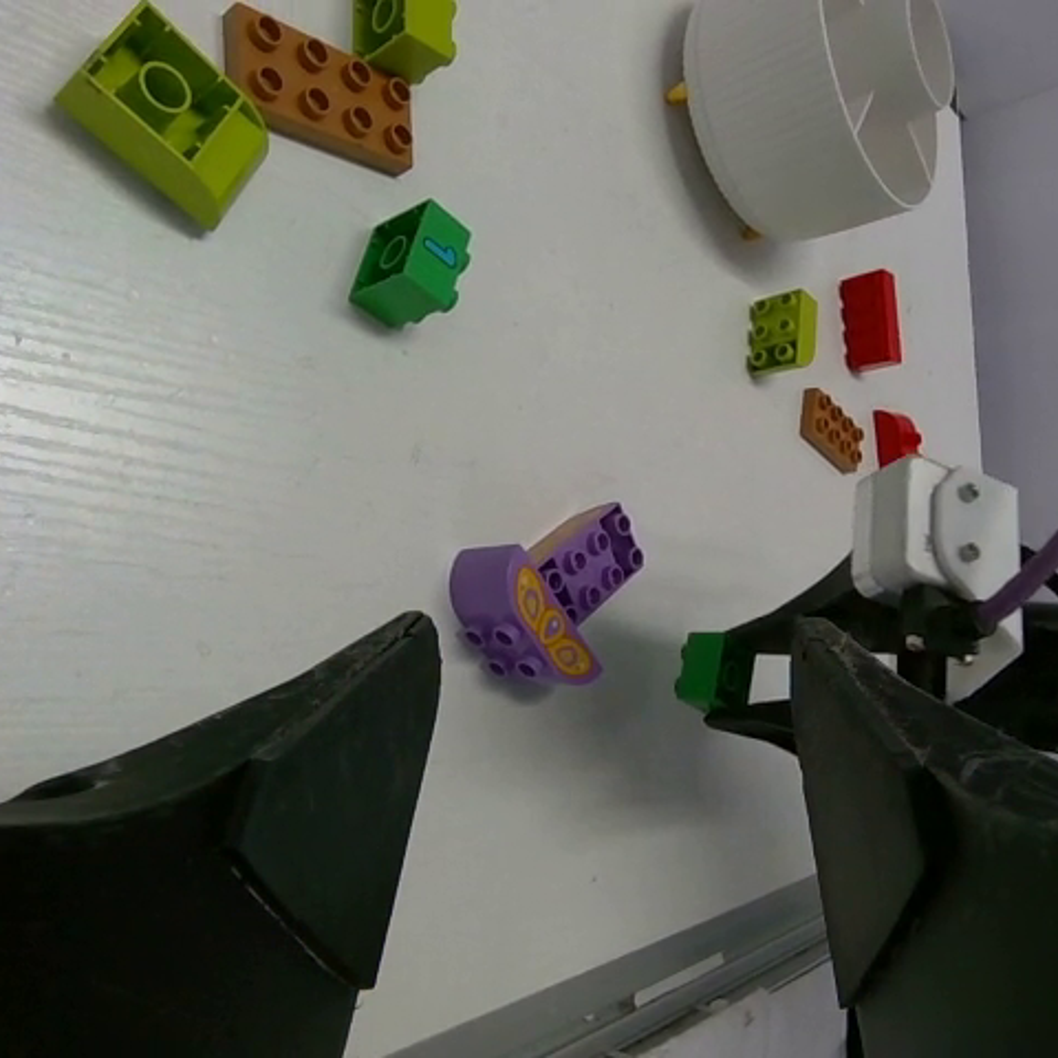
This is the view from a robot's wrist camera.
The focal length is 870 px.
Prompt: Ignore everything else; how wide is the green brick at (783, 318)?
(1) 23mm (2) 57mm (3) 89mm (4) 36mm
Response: (4) 36mm

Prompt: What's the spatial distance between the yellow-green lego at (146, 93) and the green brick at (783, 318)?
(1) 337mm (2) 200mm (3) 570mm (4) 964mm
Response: (1) 337mm

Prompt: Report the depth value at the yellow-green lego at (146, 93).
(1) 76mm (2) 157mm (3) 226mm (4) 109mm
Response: (3) 226mm

